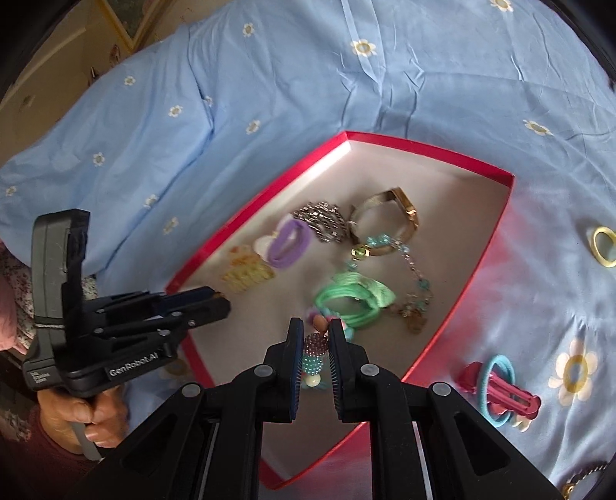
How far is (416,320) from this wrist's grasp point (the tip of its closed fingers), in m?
0.06

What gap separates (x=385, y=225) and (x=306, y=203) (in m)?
0.09

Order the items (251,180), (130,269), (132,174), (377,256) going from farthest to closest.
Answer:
1. (132,174)
2. (130,269)
3. (251,180)
4. (377,256)

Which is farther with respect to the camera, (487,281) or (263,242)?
(263,242)

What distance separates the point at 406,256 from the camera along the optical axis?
0.15m

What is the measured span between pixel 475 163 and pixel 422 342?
16.8cm

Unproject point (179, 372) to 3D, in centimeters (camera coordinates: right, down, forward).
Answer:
(-12.6, 10.3, 18.2)

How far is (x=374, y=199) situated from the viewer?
0.654 ft

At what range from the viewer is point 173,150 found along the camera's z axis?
0.57m

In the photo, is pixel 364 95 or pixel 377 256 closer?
pixel 377 256

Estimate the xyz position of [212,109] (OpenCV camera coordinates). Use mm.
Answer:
(-325, -502, 597)

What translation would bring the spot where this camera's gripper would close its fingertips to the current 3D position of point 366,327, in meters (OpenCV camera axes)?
(0.034, 0.005, 0.018)

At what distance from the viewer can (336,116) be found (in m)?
0.38

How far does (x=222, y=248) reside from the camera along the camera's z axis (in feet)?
0.78

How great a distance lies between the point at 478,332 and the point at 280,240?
0.565ft

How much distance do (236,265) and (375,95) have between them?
0.38 m

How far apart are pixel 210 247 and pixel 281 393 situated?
0.20 meters

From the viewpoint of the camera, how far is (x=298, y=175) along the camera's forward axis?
25.9 centimetres

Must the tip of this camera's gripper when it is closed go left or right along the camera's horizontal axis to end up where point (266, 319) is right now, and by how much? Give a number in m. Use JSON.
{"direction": "left", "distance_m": 0.038}

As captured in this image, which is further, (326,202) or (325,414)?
(326,202)

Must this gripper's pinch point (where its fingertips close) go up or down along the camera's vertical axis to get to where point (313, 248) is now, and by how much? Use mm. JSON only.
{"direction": "up", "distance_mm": 50}

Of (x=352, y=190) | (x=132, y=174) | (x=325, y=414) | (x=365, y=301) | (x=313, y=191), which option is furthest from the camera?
(x=132, y=174)

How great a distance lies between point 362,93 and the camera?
0.35 m

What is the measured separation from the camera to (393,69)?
0.30 m

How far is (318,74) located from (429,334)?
49.7 centimetres

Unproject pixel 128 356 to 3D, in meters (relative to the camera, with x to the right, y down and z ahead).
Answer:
(-0.098, 0.049, 0.090)

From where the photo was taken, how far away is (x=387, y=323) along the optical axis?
14.4 centimetres
